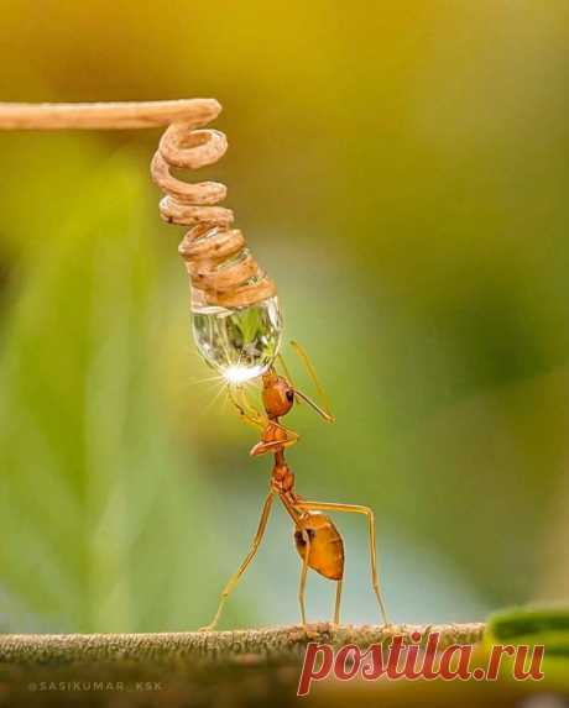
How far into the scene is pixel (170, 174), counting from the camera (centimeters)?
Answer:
6.7 cm.
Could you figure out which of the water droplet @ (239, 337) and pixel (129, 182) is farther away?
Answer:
Pixel (129, 182).
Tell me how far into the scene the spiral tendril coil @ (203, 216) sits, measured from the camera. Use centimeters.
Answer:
6.6 cm.
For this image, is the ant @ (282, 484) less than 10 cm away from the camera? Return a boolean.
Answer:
True
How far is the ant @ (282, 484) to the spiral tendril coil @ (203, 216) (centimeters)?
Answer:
1.6 cm.
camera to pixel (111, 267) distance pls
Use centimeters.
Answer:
9.0 cm.
